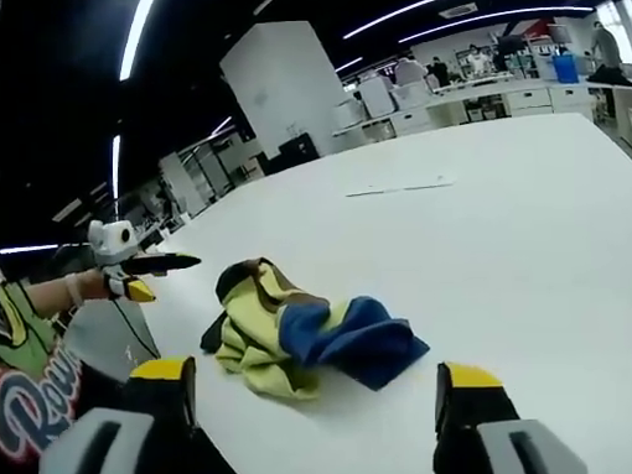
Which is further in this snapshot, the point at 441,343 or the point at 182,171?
the point at 182,171

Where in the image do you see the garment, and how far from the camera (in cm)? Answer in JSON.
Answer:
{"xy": [302, 333], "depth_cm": 21.2}

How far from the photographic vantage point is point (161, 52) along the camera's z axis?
6.845ft

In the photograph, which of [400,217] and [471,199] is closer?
[471,199]

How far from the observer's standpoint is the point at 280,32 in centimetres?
249.1

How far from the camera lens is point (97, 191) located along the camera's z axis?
13.775 ft

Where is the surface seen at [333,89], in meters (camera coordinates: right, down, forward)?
(0.241, -1.931, 3.025)

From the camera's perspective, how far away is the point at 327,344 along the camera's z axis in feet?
0.673

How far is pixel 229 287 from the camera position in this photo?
1.130 feet

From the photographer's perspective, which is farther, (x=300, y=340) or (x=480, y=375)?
(x=300, y=340)

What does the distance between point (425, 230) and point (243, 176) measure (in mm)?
5461

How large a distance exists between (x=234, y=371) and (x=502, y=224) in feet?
1.319

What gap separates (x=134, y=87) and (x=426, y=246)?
3.833 metres

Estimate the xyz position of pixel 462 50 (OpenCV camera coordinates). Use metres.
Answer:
(3.289, -4.186, 4.018)

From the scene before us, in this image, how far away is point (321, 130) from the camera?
2.901 meters

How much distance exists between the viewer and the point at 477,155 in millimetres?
536

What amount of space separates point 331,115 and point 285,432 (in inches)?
128.47

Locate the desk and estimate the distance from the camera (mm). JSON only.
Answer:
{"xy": [519, 246], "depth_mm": 244}

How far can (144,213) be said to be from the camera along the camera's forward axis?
4829 millimetres
